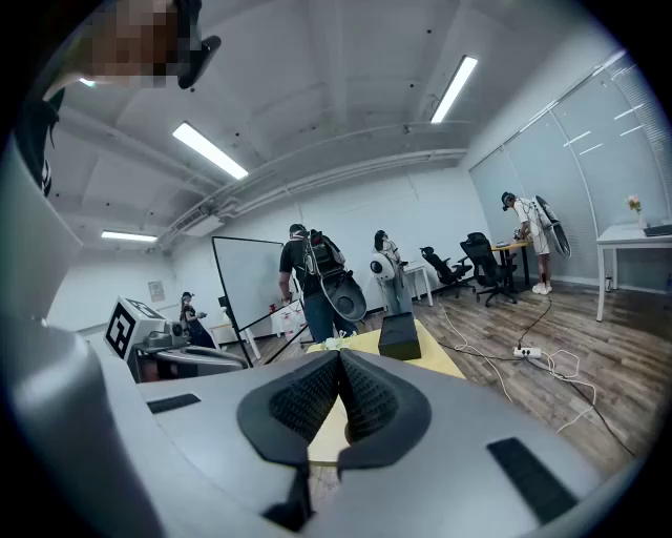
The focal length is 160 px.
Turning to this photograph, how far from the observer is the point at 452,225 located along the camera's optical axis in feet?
10.266

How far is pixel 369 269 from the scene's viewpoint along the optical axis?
11.027ft

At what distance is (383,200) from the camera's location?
330.2 cm

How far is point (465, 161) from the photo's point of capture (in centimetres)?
277.4

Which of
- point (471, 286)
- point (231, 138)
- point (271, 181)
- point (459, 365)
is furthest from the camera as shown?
point (271, 181)

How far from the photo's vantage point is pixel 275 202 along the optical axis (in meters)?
3.471

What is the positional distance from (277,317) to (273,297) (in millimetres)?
1600

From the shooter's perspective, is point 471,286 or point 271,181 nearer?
point 471,286

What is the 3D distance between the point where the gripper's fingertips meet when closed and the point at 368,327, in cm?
293.4

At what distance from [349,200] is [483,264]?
2.832 m

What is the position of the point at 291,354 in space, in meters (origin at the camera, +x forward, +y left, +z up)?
(2.425, 0.783, -1.388)

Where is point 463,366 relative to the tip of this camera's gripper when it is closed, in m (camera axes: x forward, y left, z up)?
(1.021, -1.179, -0.833)

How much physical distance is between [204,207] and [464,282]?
5.983 m

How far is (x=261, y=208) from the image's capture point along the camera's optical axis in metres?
3.501

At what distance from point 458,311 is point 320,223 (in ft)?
10.281

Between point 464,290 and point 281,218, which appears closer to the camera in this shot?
point 464,290

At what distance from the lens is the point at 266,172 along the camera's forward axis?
9.138 feet

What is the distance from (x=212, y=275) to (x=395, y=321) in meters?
4.523

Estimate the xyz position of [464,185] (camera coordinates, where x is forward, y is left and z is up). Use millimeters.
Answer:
(3041, -3129, 2135)

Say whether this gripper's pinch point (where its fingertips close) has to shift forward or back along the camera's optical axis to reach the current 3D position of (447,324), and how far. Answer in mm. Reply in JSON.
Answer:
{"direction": "forward", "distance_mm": 1846}

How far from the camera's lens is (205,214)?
2740mm

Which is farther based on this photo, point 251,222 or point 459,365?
point 251,222

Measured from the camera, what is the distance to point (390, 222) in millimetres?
3304

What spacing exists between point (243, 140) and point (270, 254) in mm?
1998

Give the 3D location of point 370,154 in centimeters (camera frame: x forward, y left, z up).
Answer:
(295.0, -68.7, 251.7)

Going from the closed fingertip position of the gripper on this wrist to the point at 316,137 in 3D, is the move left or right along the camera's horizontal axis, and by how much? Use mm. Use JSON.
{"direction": "left", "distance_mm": 392}

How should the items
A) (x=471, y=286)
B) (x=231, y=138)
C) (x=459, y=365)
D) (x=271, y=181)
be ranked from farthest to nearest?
(x=271, y=181)
(x=471, y=286)
(x=231, y=138)
(x=459, y=365)
